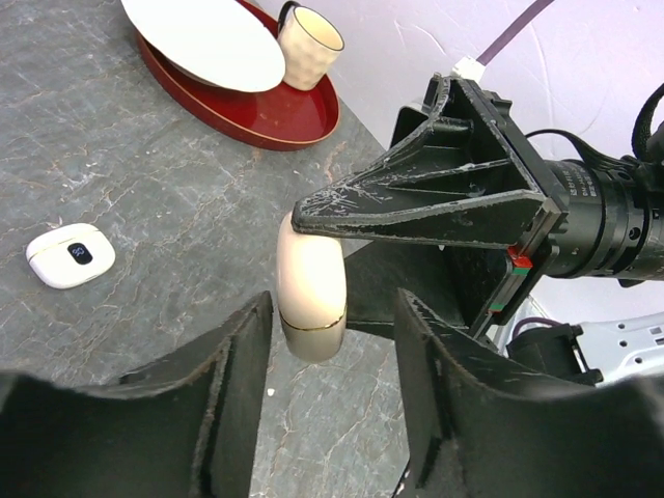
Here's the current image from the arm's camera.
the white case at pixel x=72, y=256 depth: 29.6cm
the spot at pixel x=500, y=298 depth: 16.4cm
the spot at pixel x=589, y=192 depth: 17.7cm
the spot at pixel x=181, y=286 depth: 35.9cm
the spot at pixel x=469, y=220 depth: 13.4cm
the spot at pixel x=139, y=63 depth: 46.9cm
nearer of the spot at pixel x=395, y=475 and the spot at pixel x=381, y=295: the spot at pixel x=381, y=295
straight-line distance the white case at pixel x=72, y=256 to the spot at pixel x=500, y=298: 29.3cm
